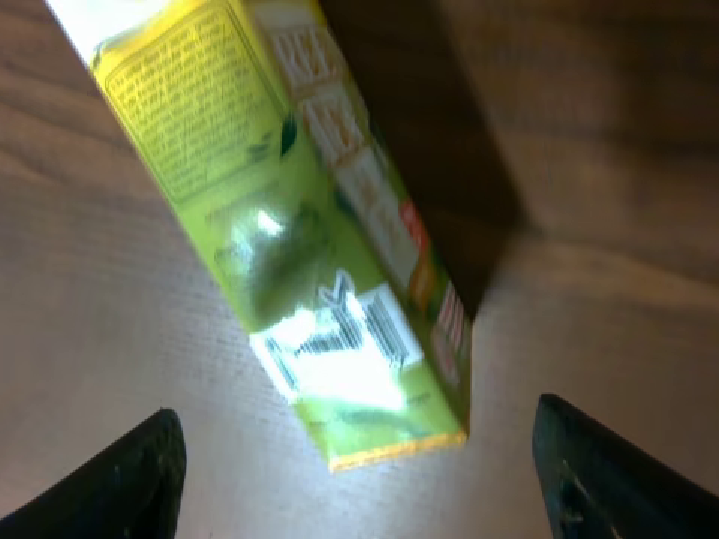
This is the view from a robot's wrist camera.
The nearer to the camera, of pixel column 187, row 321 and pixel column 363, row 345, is pixel column 363, row 345.
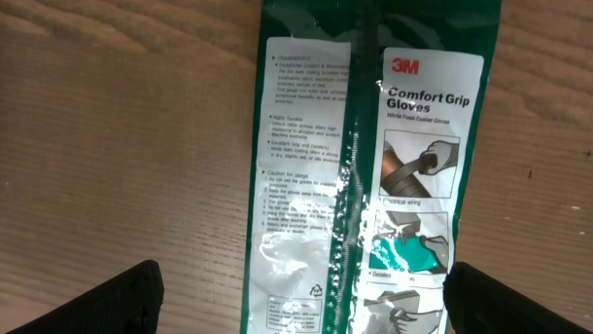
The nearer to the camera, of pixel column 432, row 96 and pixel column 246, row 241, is pixel column 432, row 96.
